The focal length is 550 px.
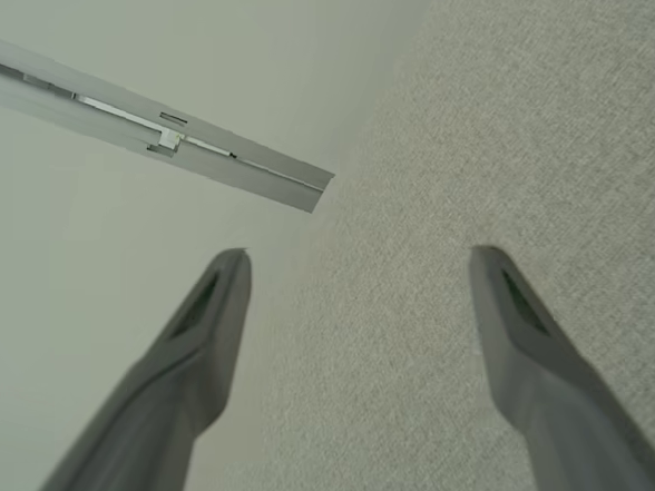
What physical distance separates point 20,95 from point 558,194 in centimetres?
70.9

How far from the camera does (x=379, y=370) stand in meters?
0.28

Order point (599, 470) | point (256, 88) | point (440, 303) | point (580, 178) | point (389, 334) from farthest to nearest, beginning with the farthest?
point (256, 88), point (389, 334), point (440, 303), point (580, 178), point (599, 470)

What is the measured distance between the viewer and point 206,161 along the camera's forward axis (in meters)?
0.79

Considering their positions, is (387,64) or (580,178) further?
(387,64)

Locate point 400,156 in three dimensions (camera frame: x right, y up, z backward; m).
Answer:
(0.044, 0.053, -0.331)

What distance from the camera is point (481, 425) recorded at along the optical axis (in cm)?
20.4

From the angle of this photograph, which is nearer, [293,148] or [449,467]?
[449,467]

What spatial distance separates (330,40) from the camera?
0.71m

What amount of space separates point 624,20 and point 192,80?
1.996ft

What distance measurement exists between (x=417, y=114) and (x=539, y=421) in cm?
27.6

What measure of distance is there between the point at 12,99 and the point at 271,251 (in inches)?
16.18

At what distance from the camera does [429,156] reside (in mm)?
298

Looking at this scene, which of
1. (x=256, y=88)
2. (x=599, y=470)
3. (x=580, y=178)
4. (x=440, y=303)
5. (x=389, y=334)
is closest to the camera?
(x=599, y=470)

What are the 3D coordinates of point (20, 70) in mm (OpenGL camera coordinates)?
(-385, 219, -683)

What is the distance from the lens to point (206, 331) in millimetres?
88

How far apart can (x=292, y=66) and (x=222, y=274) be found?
67.3 centimetres

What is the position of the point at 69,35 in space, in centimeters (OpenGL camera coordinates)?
(-31.7, 25.8, -66.8)

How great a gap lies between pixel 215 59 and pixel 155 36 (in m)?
0.08

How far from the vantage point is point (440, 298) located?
247mm

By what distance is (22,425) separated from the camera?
3.290 ft

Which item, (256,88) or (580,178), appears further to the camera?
(256,88)

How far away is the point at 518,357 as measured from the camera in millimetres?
83
